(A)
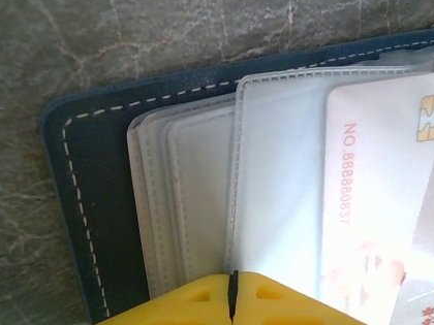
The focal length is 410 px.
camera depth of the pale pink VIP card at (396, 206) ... 101 millimetres
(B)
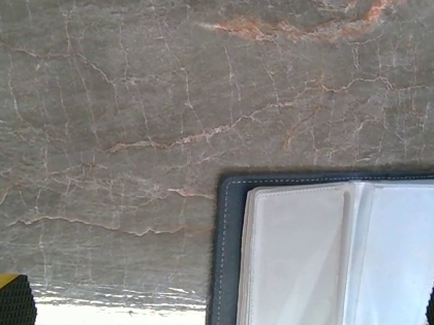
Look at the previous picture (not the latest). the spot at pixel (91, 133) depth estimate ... 70 millimetres
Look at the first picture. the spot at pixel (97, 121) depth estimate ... 70 millimetres
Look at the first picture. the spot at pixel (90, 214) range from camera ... 76 millimetres
